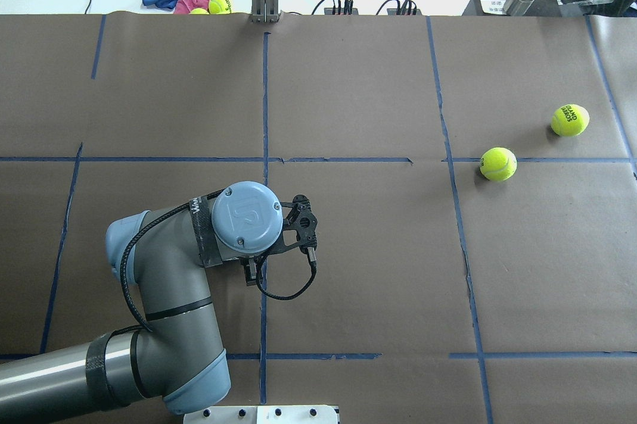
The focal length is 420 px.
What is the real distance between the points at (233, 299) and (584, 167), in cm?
79.5
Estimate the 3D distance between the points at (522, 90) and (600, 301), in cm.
48.9
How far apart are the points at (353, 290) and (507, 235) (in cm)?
34.0
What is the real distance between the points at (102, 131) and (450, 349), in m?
0.838
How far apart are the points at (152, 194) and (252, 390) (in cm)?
43.0
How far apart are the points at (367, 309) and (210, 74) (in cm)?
63.1
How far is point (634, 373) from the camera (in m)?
0.756
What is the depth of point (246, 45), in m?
1.003
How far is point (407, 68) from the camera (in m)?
0.985
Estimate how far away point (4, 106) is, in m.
0.937
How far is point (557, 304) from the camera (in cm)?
79.3
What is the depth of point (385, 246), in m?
0.831
